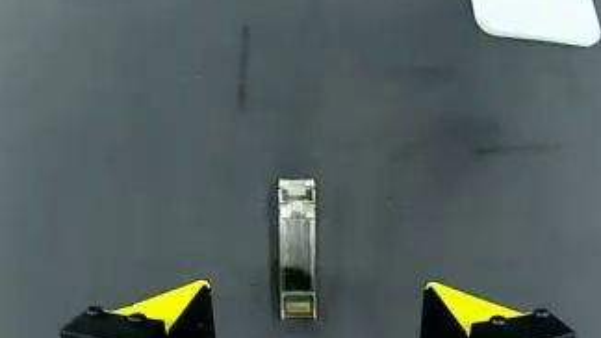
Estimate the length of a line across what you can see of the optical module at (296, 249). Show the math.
Actual size ≈ 5.7 cm
Edges: (295, 178), (297, 318)
Size in the image = √((297 − 295)² + (318 − 178)²) = 140 px
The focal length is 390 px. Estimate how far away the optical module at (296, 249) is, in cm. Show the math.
Depth = focal length × actual size / size in the image = 390 × 5.7 / 140 = 15.9 cm
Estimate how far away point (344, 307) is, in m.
0.15
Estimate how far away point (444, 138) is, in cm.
16.5
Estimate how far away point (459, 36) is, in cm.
17.5
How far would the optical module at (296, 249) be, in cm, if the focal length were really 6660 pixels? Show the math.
Depth = focal length × actual size / size in the image = 6660 × 5.7 / 140 = 271.2 cm
